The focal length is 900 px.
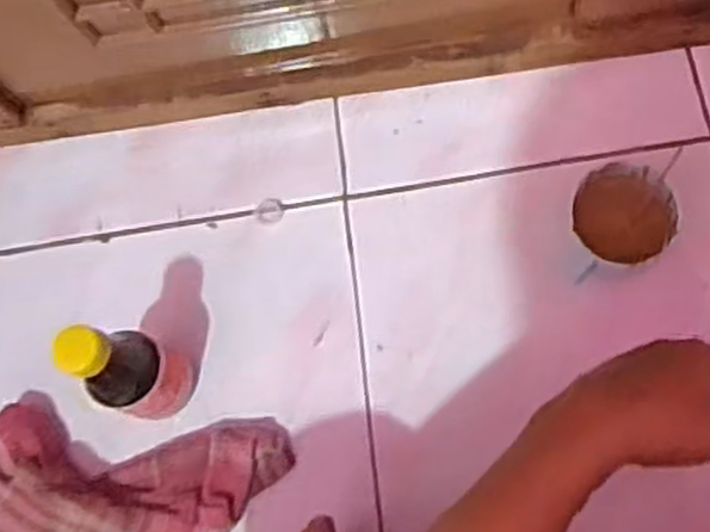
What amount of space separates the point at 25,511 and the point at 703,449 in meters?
0.47

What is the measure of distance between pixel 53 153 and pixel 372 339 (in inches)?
12.76

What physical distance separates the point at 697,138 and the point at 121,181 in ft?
1.57

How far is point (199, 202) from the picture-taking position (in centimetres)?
76.3

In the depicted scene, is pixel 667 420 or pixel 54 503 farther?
pixel 54 503

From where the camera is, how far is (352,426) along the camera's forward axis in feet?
2.24

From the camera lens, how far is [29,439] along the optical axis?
723 millimetres

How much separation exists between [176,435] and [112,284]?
0.14 metres

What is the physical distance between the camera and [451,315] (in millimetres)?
689

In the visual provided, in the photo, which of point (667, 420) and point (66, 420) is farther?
point (66, 420)

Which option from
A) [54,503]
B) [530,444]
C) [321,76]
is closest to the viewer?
[530,444]

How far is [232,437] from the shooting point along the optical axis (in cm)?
68.8

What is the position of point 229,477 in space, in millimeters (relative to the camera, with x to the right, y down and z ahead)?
(-86, 151, 684)

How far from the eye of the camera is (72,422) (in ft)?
2.39

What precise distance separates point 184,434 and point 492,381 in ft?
0.77

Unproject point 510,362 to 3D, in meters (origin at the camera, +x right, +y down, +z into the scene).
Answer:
(0.118, 0.071, 0.668)

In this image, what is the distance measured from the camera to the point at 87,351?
0.59 m

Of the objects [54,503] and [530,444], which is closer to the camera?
[530,444]

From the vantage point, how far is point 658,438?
450mm

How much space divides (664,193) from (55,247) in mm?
486

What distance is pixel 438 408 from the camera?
67.8cm

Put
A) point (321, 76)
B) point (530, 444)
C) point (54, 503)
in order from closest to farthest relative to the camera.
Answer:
point (530, 444)
point (54, 503)
point (321, 76)

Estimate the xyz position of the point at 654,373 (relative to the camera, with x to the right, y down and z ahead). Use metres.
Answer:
(0.157, 0.056, 0.457)
